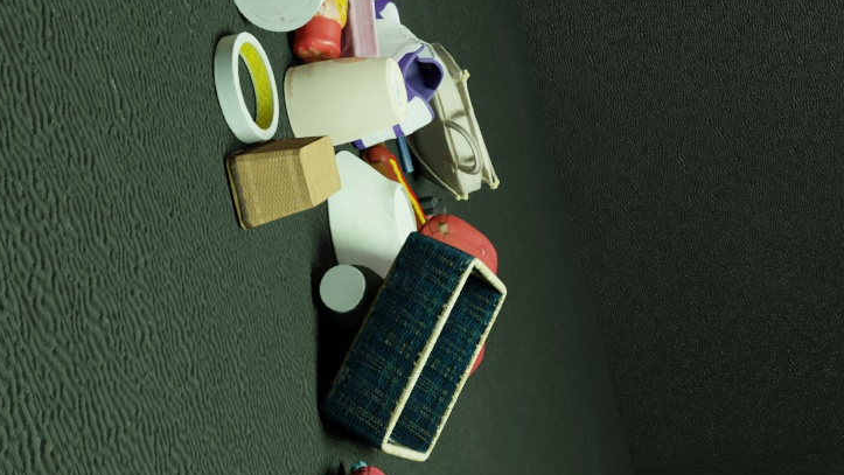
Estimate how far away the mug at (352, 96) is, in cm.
106.2
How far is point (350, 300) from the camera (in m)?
0.99
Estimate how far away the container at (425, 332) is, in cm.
99.9
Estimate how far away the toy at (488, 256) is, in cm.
122.3
